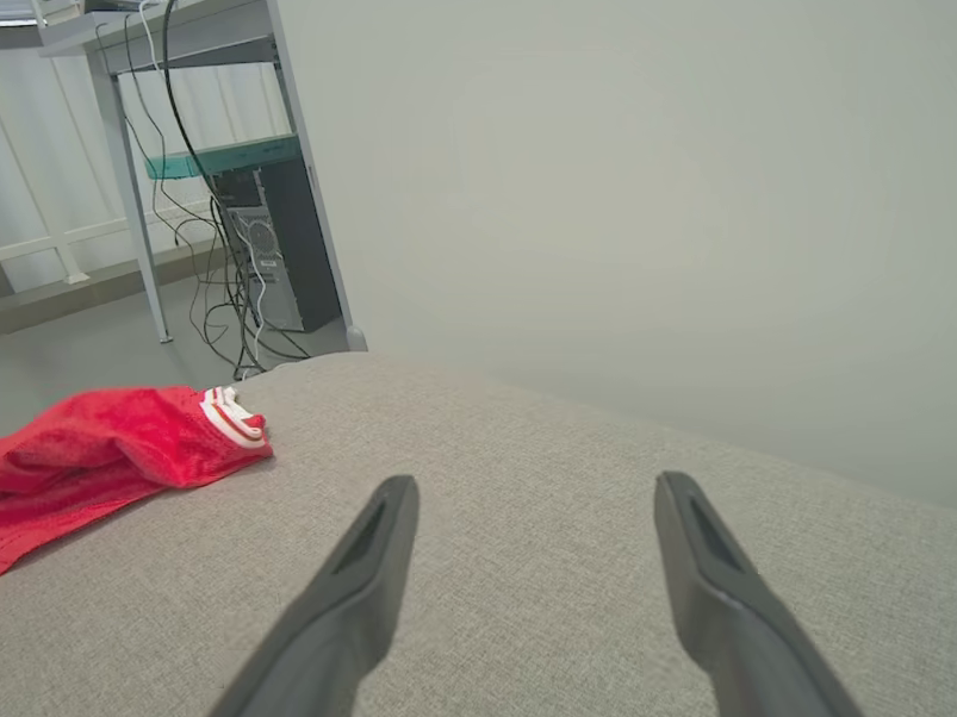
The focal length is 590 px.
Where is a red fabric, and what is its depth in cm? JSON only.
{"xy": [118, 444], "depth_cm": 35.8}
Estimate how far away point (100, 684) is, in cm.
25.7
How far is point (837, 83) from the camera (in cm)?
47.7
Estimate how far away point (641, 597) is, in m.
0.27
